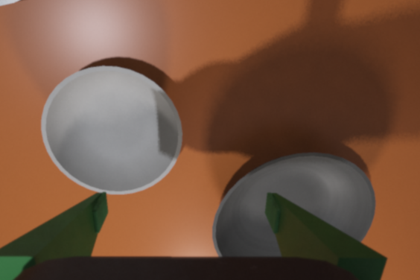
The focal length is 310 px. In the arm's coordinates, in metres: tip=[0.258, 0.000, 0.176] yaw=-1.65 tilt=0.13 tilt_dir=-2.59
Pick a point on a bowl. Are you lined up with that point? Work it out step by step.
Bowl: at (111, 129)
Where the gripper would land: (177, 131)
Error right in the picture ≈ -0.051 m
Error up in the picture ≈ -0.007 m
Picture right, in the arm's axes = (cos(yaw), sin(yaw)) = (cos(-1.65), sin(-1.65)) = (-0.079, -0.997)
Picture up, in the arm's axes = (-sin(yaw), cos(yaw)) = (0.997, -0.079)
Move = error right × picture right + error up × picture up = -0.051 × (-0.079, -0.997) + (-0.007) × (0.997, -0.079) = (-0.003, 0.051) m
New position = tip + move = (0.258, 0.000) + (-0.003, 0.051) = (0.255, 0.051) m
Length of the move = √((-0.003)² + 0.051²) = 0.051 m
Lined up (within 0.02 m)? 0.051 ≥ 0.02, so no
